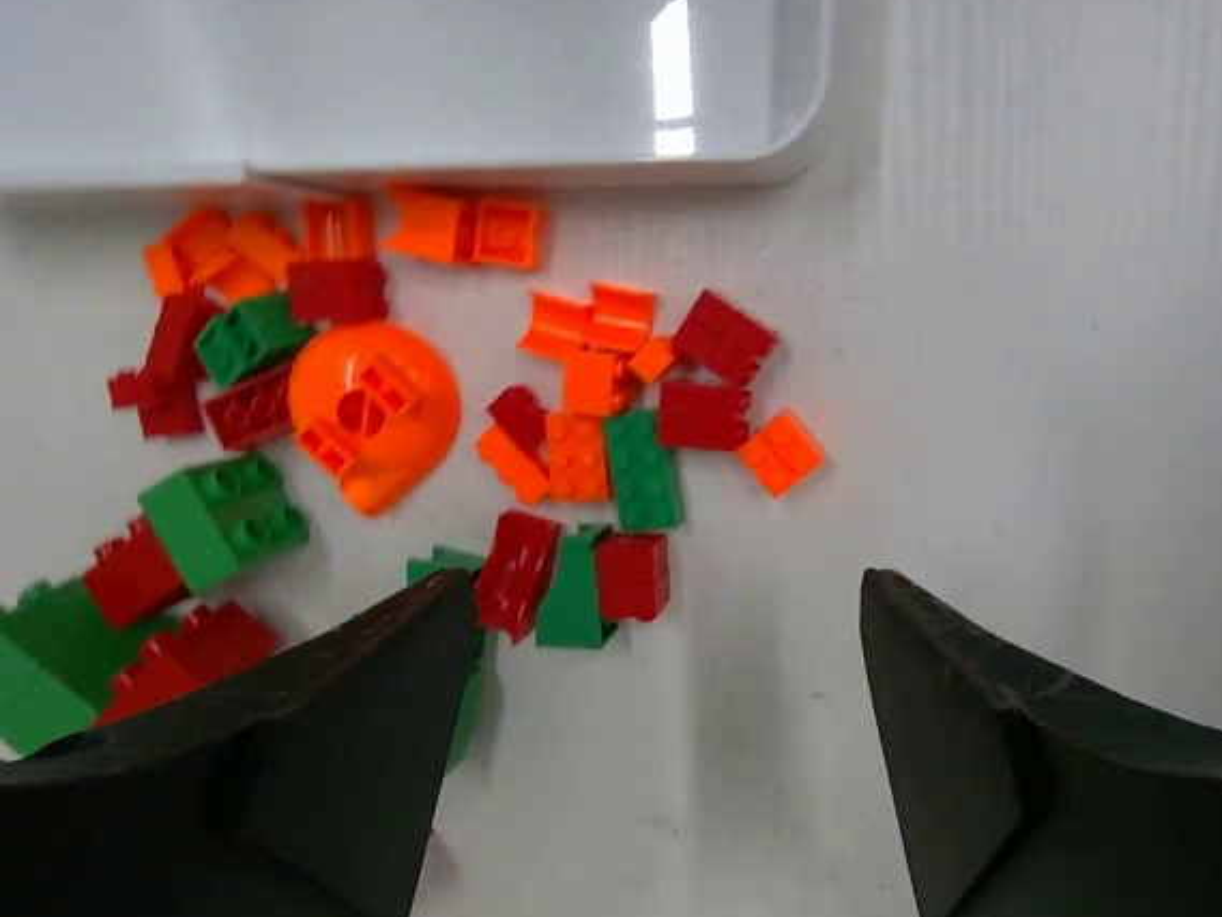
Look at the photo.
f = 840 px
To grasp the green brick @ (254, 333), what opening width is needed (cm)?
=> That'd be about 1.8 cm.
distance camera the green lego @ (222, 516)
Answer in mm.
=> About 230 mm.
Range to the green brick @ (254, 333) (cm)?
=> The depth is 22.6 cm.
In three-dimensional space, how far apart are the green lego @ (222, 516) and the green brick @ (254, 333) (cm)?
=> Just about 5.1 cm.
